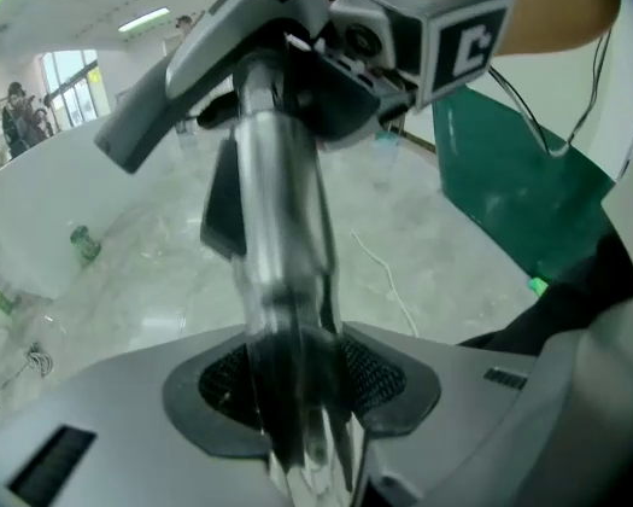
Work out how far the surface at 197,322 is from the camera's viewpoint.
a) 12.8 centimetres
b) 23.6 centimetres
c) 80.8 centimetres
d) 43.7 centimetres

d

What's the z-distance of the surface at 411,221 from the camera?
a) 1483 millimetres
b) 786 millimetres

b

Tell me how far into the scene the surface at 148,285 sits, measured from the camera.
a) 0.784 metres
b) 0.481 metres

b

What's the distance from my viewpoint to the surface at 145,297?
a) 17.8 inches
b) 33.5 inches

a

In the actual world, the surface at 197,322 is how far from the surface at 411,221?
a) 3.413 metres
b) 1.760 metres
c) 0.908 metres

c

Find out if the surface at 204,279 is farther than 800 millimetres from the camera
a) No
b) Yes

a

